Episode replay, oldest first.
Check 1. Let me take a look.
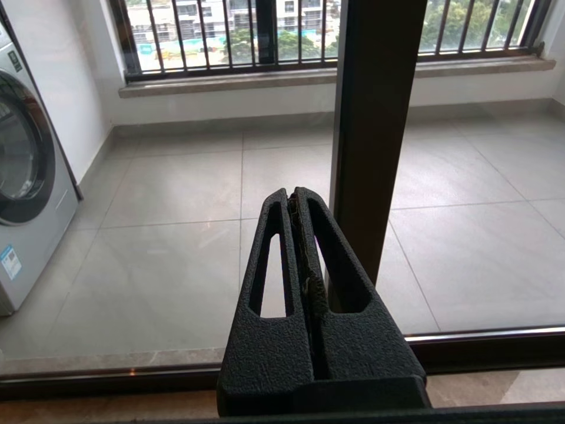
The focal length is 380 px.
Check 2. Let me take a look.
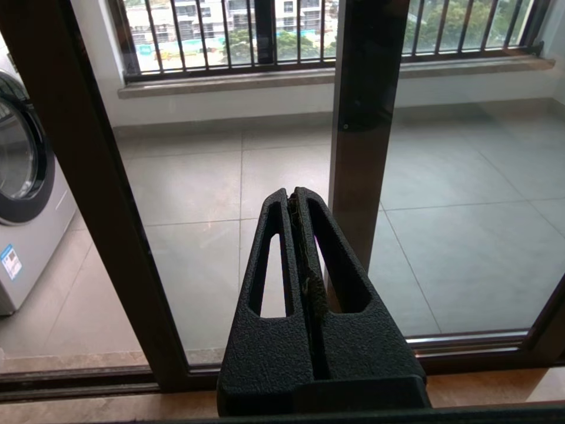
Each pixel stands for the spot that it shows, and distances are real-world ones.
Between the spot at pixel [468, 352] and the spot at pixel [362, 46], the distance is 74.6 cm.
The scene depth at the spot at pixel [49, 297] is 119.4 cm.
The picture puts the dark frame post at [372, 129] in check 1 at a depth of 46.3 cm.
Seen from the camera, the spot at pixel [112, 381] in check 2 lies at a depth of 82.4 cm.
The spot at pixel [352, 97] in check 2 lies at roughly 45.6 cm from the camera.
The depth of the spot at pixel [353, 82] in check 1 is 43.2 cm.
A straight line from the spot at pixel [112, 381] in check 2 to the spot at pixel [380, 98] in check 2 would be 81.0 cm long.
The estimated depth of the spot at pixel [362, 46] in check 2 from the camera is 42.0 cm.
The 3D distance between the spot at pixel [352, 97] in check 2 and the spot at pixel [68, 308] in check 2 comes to 113.5 cm.
